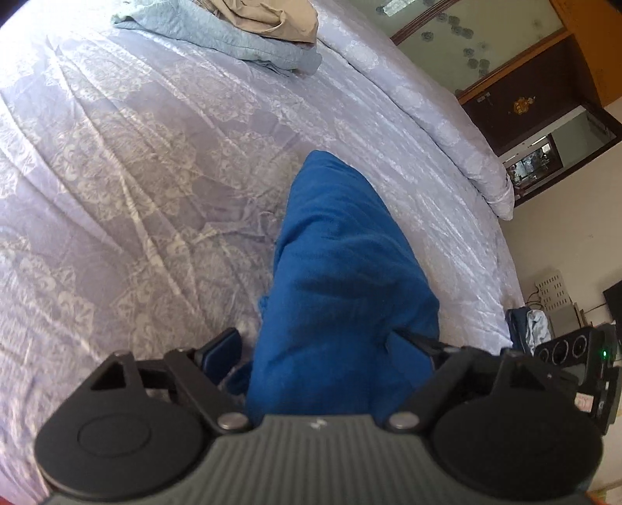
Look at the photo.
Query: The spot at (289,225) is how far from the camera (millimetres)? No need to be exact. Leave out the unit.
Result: 161
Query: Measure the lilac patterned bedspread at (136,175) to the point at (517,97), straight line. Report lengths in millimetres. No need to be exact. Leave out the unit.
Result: 2652
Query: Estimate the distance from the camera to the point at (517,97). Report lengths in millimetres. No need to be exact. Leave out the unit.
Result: 1635
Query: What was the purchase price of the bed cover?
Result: The price of the bed cover cannot be determined from the photo.
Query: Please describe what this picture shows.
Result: A black and grey gripper is positioned at a folded blue cloth lying on a bed with a shiny, pale patterned cover, with other folded fabrics and parts of a room visible beyond.
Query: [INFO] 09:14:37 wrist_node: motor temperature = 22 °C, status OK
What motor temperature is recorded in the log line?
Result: 22 °C
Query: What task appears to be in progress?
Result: Folding or handling cloth
